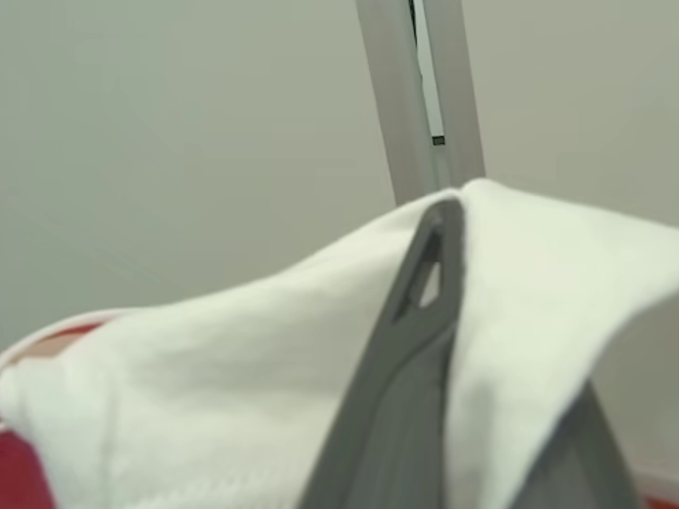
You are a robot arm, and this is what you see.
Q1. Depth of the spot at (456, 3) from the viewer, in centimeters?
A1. I'd say 49.5 centimeters.

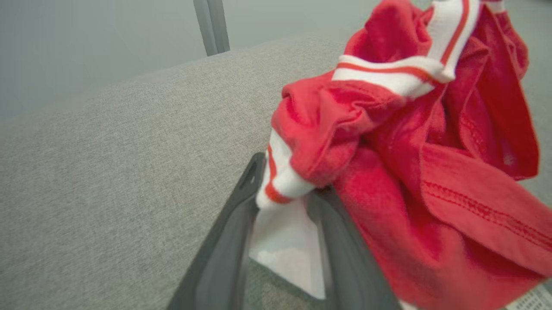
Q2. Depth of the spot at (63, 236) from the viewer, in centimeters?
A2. I'd say 12.0 centimeters.

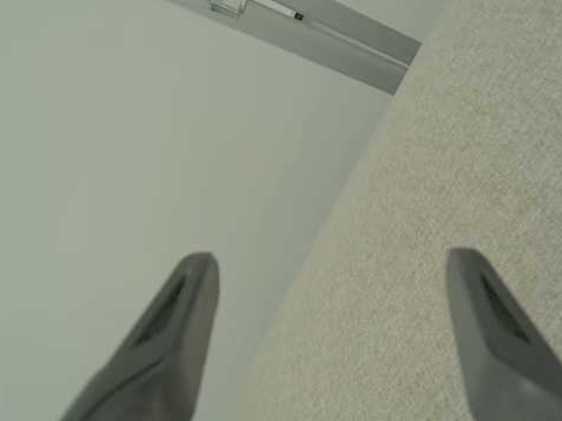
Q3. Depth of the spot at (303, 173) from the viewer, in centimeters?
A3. I'd say 80.1 centimeters.

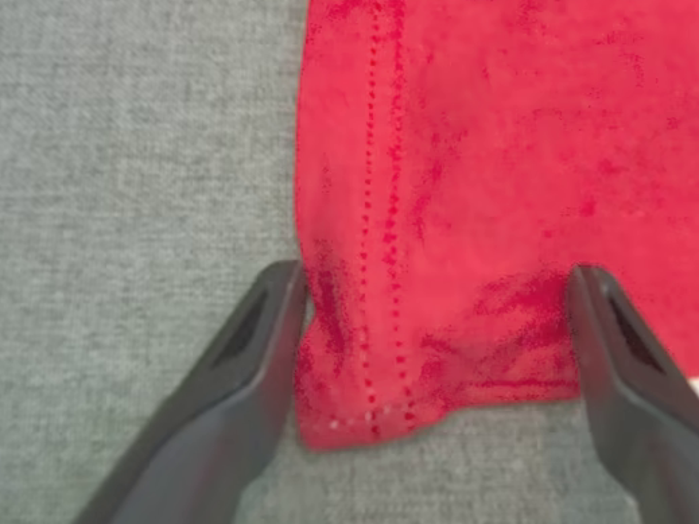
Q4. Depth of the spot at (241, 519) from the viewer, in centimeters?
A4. I'd say 9.4 centimeters.

